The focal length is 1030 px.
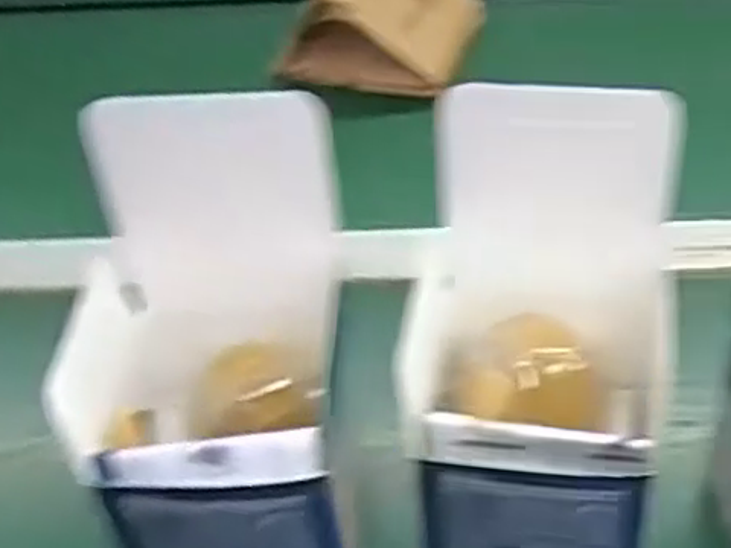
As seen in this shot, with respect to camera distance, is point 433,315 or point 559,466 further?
point 433,315

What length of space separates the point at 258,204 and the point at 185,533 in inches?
4.75

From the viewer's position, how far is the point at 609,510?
0.348m

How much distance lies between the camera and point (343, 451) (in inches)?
14.95

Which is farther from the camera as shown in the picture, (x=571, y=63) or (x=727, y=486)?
(x=571, y=63)

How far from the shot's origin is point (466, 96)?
0.341m

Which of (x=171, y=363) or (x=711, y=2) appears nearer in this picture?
(x=171, y=363)

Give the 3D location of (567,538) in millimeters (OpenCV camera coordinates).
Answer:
(72, 94, 360)

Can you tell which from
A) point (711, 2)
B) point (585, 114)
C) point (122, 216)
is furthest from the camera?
point (711, 2)

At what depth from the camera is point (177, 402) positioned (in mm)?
418

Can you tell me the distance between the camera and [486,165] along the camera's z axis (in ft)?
1.180

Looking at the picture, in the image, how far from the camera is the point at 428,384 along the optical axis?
400 millimetres

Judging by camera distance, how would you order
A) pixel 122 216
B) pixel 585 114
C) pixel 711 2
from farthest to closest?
pixel 711 2 → pixel 122 216 → pixel 585 114

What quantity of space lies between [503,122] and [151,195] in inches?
5.04

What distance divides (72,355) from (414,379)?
125mm

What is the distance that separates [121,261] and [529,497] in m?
0.175

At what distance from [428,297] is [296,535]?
10.0cm

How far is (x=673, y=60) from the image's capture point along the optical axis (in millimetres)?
672

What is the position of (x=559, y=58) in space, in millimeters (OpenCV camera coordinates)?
(132, -146, 688)

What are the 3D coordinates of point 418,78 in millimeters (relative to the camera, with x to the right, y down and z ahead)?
(33, -123, 643)

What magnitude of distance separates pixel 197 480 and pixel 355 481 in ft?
0.195

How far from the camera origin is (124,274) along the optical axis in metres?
0.398

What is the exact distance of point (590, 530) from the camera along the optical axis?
35.5cm
